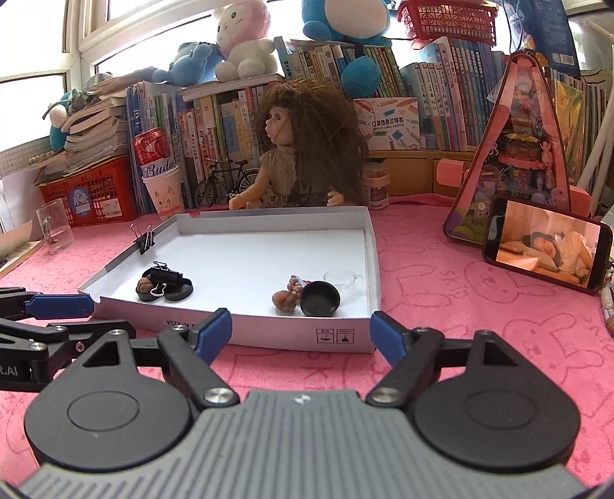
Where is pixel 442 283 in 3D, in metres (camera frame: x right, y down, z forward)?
(0.142, 0.040, 0.267)

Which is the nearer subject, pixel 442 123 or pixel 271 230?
pixel 271 230

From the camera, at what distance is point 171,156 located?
502 mm

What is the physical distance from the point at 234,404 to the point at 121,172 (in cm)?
65.0

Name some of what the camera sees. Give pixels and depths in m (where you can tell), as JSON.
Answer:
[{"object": "clear cup", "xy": [340, 279]}, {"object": "tilted black cap", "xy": [320, 299], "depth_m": 0.240}, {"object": "glass", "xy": [53, 227]}, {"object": "black binder clip", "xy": [165, 276], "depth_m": 0.283}, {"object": "nut", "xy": [144, 286], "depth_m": 0.273}, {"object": "doll", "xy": [307, 154], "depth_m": 0.401}]

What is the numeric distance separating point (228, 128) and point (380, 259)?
1.381 ft

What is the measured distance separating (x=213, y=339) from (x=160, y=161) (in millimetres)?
478

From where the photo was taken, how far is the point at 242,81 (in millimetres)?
481

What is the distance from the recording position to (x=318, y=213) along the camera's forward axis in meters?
0.40

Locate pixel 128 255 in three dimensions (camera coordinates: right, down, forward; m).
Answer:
(-0.231, 0.015, 0.329)

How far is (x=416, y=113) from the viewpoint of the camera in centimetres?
45.1

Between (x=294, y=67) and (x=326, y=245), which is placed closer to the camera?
(x=326, y=245)

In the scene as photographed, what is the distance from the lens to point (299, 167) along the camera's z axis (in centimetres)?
42.0

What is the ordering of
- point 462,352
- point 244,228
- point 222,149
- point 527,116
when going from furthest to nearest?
point 222,149 → point 244,228 → point 527,116 → point 462,352

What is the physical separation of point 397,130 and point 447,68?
0.17m

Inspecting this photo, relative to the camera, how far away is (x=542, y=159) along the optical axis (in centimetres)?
24.3

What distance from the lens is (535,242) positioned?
0.24 m

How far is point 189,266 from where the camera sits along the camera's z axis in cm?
34.2
